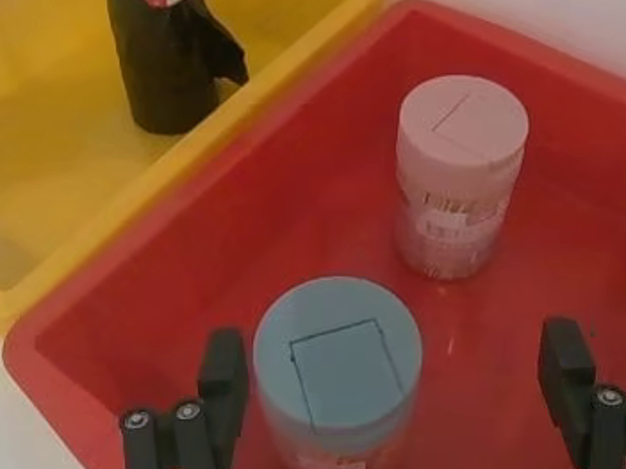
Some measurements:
Estimate how far from the lens the blue-lidded jar at x=336, y=375 is. Use mm.
=> 201 mm
Along the viewing direction, how far away is the spot at x=418, y=195? Use mm.
=> 277 mm
Between the blue-lidded jar at x=336, y=375 and the spot at x=507, y=330, what's the distance? Use mm.
=> 127 mm
What's the z-distance of the spot at x=578, y=403 from the camera? Use mm.
=> 151 mm
Where along the depth axis is the spot at x=391, y=377, counting from the camera? Use mm.
=> 201 mm
